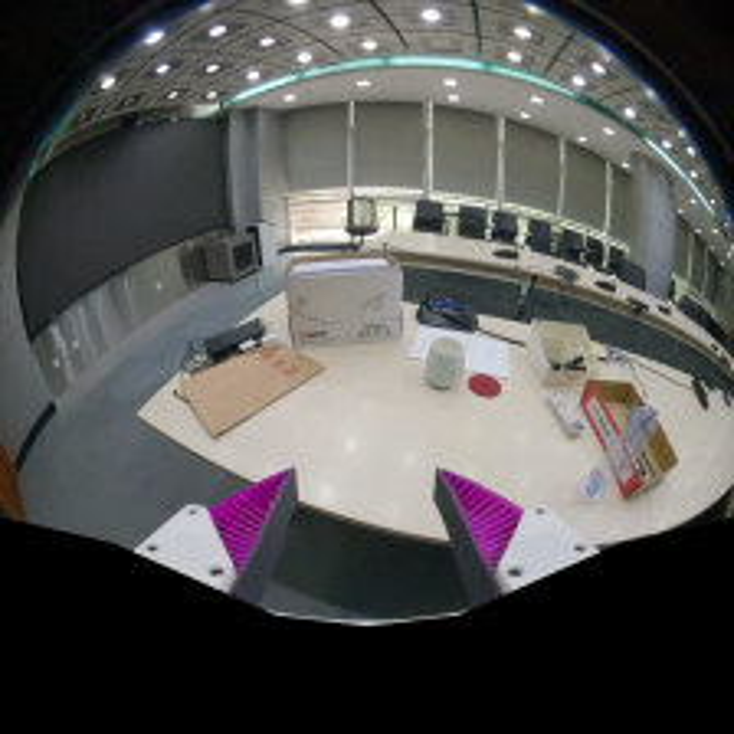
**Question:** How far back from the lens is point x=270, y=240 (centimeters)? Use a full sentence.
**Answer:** The distance between the lens and point x=270, y=240 is 410.2cm.

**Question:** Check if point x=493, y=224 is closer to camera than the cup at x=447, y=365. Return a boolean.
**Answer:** False

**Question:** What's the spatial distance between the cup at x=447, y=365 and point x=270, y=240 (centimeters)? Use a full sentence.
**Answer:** The estimated distance from point x=270, y=240 to the cup at x=447, y=365 is 437.4cm.

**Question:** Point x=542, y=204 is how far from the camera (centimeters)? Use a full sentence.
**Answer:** The estimated depth of point x=542, y=204 from the camera is 413.0cm.

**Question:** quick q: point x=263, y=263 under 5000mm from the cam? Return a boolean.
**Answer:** True

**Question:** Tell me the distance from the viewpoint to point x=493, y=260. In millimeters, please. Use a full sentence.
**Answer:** From where the picture was taken, point x=493, y=260 is about 1838mm away.

